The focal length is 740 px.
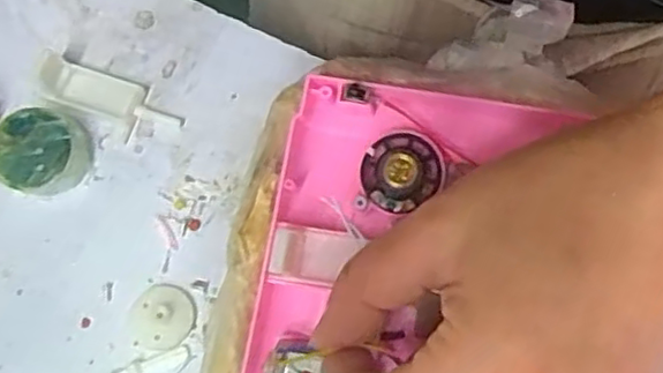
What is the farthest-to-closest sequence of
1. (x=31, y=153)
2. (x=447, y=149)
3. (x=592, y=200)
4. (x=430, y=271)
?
(x=31, y=153)
(x=447, y=149)
(x=430, y=271)
(x=592, y=200)

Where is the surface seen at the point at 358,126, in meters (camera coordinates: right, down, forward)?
(0.010, -0.022, 0.268)

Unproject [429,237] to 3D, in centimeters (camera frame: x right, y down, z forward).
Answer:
(2.7, 1.4, 19.8)

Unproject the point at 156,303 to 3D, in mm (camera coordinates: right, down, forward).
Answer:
(-66, 44, 294)

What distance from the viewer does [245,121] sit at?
0.31m

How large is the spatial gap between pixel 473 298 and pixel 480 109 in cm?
10.8

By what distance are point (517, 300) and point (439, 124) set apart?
109mm

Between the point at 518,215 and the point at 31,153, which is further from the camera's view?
the point at 31,153

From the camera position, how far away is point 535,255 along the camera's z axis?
0.17 metres

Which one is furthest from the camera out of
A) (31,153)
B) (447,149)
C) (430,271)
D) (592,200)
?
(31,153)

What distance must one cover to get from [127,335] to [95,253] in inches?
1.39

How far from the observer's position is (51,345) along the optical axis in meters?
0.30

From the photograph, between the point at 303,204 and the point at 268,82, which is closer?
the point at 303,204

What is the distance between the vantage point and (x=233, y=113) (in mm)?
310

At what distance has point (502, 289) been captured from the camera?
171 millimetres

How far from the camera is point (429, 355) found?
0.574 ft

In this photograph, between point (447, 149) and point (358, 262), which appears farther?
point (447, 149)

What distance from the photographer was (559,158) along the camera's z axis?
186mm

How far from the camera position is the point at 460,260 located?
18.8 cm

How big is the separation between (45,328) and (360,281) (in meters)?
0.15

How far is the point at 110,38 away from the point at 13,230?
3.41 inches

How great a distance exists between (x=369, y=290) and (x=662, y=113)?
3.68 inches

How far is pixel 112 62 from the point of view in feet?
1.05
